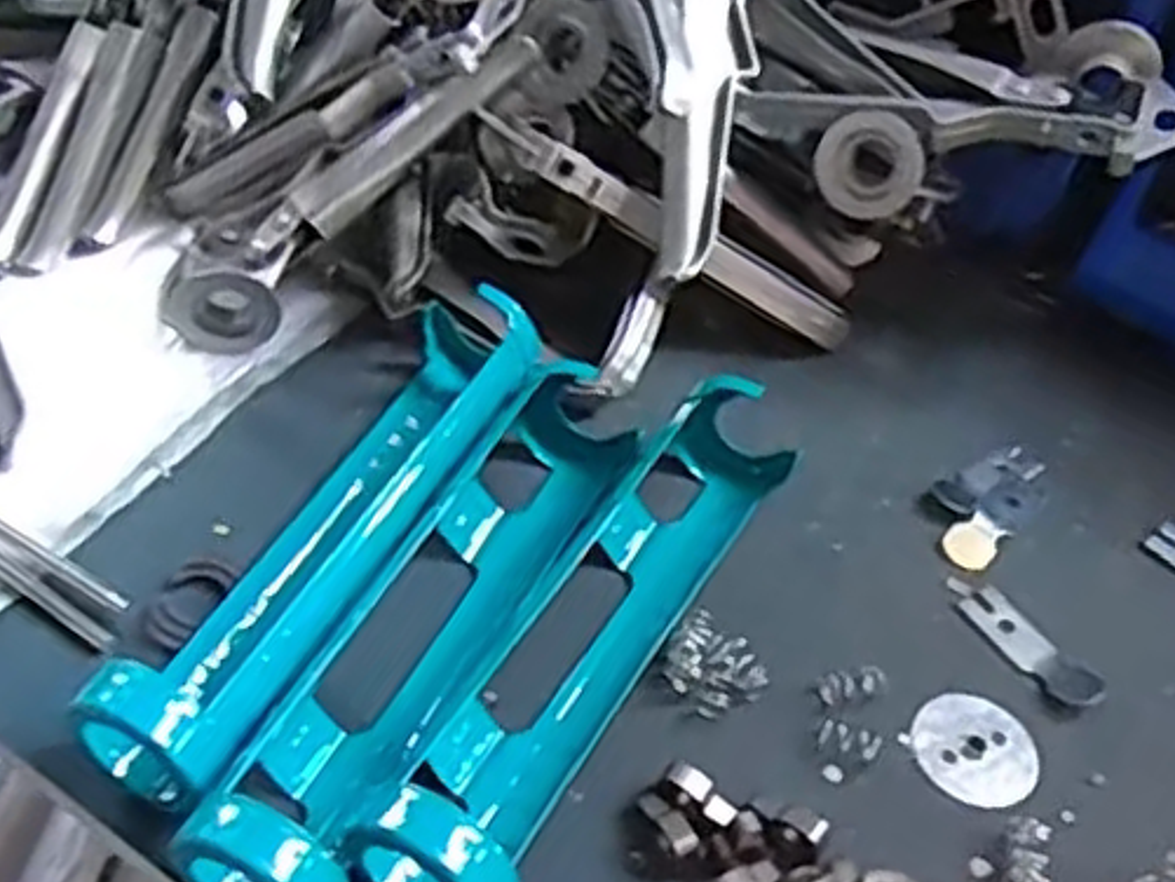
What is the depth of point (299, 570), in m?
0.480
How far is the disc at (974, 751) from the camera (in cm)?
48.7
